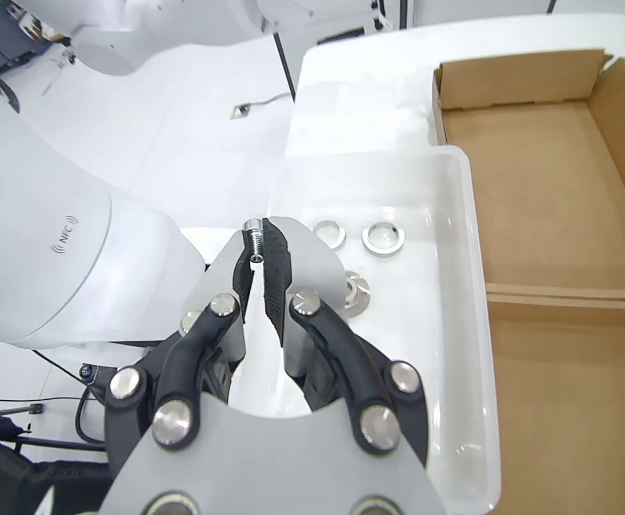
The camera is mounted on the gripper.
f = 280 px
The camera is separated from the small silver bolt @ (x=253, y=237) by 4.9 inches.
The nut @ (x=356, y=290) appears at a camera distance of 12.6 inches.
The range from the camera to the white tray @ (x=465, y=231) is 9.7 inches.
In this image, the depth of the spot at (x=371, y=258) is roughly 13.8 inches.
Of the spot at (x=563, y=54) and the spot at (x=99, y=136), nearest the camera position is the spot at (x=563, y=54).
